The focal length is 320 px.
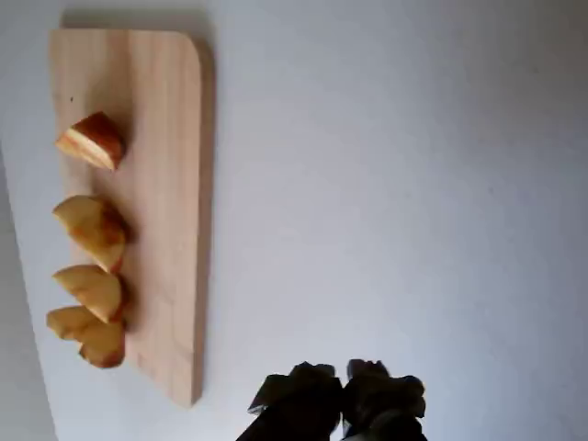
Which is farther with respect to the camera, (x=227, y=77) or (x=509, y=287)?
(x=227, y=77)

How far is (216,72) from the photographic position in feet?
0.471

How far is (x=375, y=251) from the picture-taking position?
127 millimetres

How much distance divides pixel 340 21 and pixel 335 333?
0.126m

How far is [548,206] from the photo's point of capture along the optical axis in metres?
0.094

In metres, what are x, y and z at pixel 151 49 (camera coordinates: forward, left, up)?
(0.153, 0.056, 0.092)

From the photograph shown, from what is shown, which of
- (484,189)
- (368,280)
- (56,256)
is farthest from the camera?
(56,256)

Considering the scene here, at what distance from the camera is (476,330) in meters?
0.115

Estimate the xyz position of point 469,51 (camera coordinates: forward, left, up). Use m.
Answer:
(0.094, -0.059, 0.056)

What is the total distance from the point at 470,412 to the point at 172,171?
0.172 meters

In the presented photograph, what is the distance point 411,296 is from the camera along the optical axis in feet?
0.410

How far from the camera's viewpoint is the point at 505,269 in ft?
0.345

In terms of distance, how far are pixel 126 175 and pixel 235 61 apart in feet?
0.319

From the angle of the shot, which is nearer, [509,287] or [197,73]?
[509,287]

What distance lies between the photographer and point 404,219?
0.118 m

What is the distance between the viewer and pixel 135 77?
0.164 m

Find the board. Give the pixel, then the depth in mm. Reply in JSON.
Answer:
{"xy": [170, 193], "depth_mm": 175}

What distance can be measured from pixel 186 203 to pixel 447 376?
0.469ft
